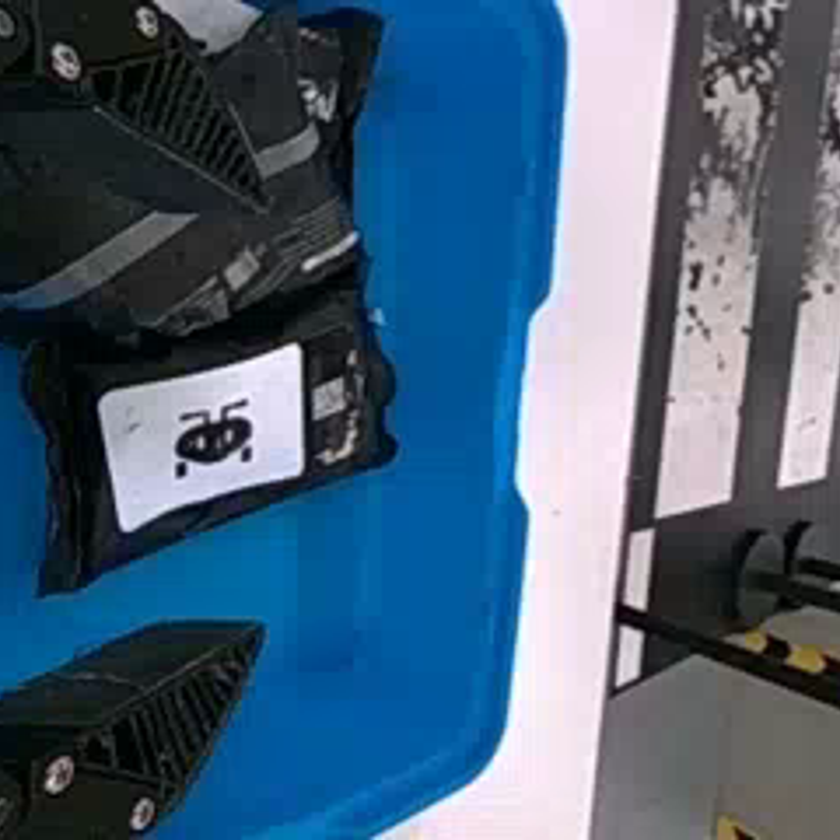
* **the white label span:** 6 cm.
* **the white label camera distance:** 23 cm.
